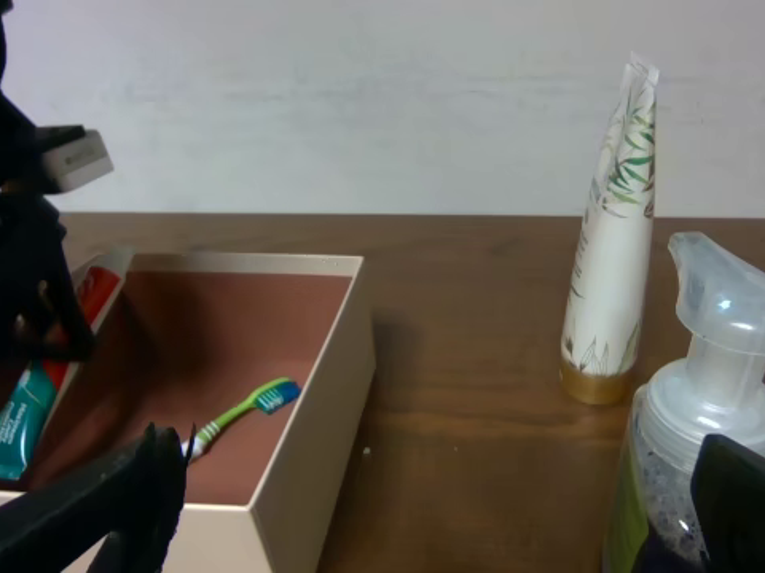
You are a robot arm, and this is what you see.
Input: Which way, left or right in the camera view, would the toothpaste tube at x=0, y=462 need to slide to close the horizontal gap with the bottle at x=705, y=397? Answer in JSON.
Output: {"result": "right"}
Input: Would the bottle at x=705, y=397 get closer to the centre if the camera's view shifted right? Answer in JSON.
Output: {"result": "yes"}
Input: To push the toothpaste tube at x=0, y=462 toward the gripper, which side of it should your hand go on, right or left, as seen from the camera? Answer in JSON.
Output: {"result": "left"}
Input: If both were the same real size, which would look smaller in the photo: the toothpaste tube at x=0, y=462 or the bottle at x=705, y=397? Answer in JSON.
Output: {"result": "the toothpaste tube"}
